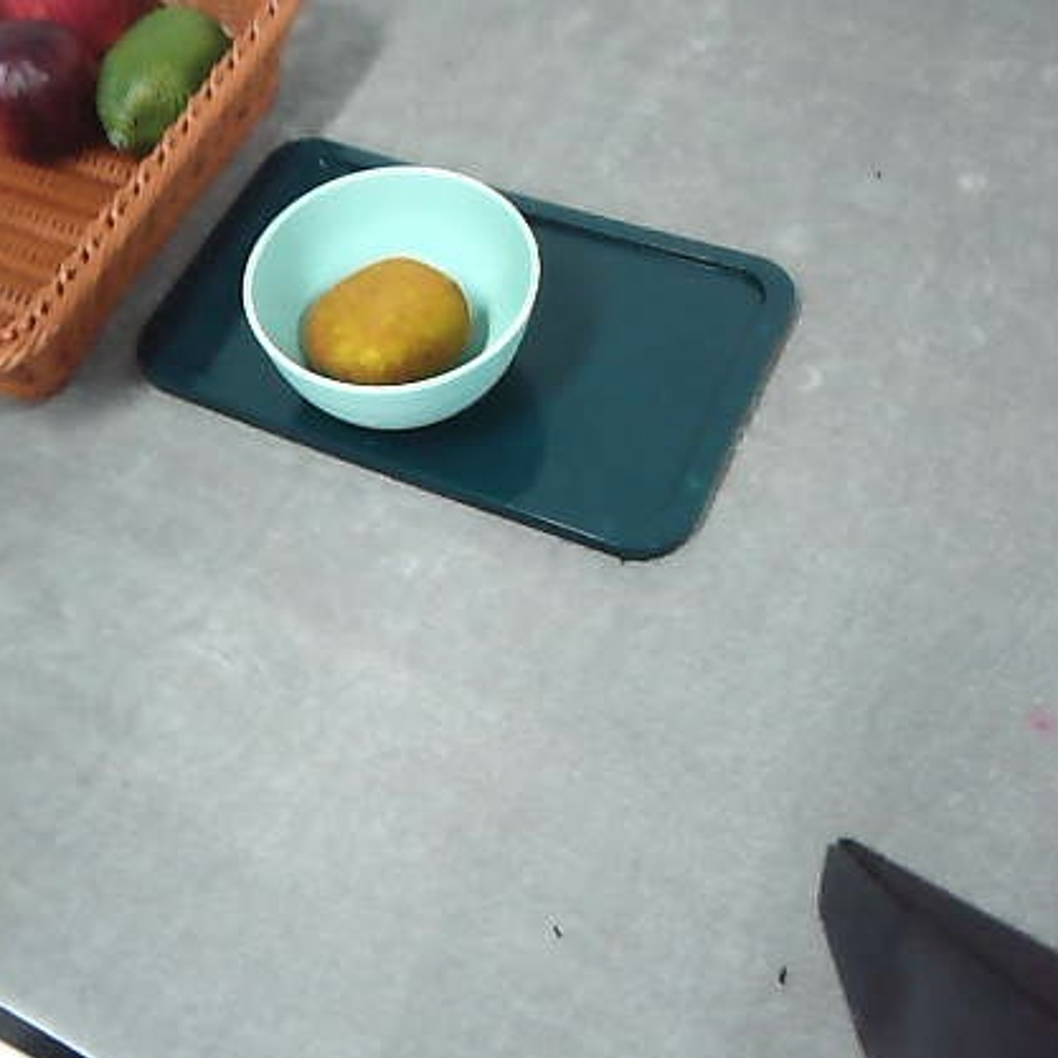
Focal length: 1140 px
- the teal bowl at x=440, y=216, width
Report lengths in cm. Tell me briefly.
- roughly 11.6 centimeters
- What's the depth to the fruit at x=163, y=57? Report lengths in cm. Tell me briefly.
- Roughly 53.9 centimeters.
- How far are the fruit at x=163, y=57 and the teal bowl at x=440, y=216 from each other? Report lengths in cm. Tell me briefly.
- About 16.3 centimeters.
